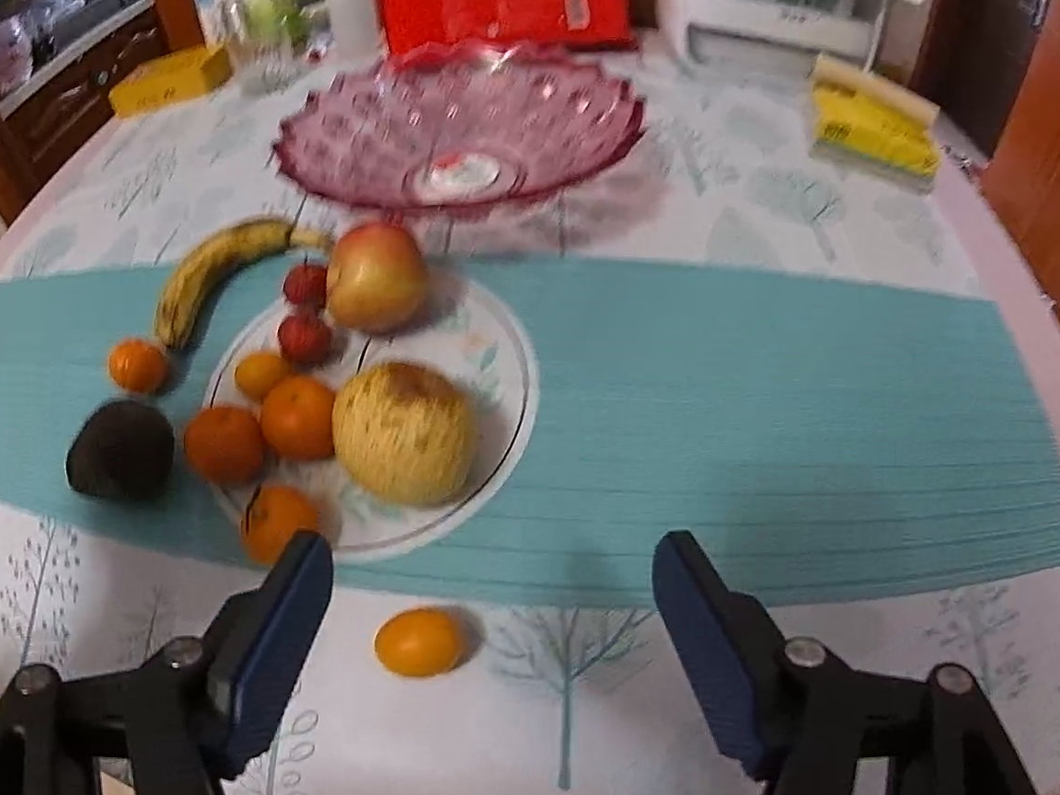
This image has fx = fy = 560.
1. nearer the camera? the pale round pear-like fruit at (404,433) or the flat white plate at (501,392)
pale round pear-like fruit
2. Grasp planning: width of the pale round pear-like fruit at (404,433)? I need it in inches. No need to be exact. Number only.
3
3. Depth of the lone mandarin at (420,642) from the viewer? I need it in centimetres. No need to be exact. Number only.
21
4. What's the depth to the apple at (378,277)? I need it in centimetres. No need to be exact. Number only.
30
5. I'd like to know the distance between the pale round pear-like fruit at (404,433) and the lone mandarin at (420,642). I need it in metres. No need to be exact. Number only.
0.09
